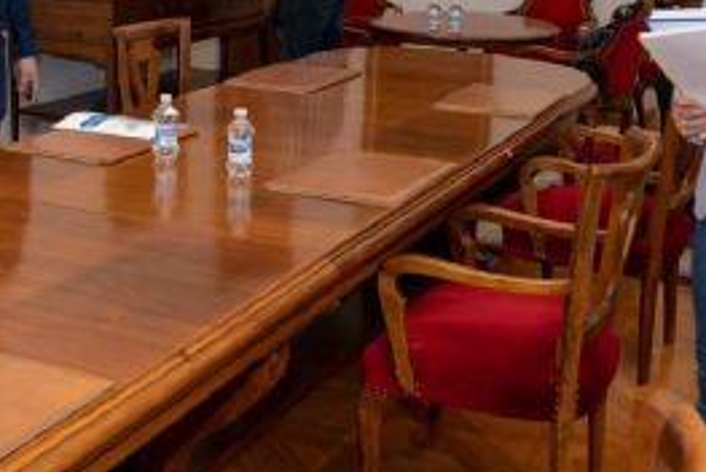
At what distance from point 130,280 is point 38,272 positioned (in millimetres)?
155

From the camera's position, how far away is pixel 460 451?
321 cm

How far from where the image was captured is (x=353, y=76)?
13.0 ft

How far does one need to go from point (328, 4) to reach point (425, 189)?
12.0 feet

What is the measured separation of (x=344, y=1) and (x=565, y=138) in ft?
8.84

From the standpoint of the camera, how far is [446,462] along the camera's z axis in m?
3.15

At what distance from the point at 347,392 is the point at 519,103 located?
0.93 m

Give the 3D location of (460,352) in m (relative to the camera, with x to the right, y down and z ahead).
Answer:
(0.21, 0.23, 2.60)

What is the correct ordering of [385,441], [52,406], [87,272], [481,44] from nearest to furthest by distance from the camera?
[52,406], [87,272], [385,441], [481,44]

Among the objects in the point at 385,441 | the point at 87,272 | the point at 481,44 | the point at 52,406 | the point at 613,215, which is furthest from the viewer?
the point at 481,44

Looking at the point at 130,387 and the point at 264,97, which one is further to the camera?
the point at 264,97

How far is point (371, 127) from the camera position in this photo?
3.20 m

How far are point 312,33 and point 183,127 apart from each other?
317cm

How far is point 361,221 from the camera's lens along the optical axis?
2367mm

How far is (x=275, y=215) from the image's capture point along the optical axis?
2378mm

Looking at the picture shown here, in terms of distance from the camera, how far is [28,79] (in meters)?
4.02

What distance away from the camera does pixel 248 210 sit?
7.89ft

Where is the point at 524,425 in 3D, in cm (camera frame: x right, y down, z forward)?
(44, 49, 338)

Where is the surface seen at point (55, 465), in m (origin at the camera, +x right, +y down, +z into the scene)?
(-0.33, 0.26, 1.40)

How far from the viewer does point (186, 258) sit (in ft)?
6.92

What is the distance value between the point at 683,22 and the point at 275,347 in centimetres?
85

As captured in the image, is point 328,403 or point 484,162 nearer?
point 484,162

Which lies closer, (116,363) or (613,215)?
(116,363)
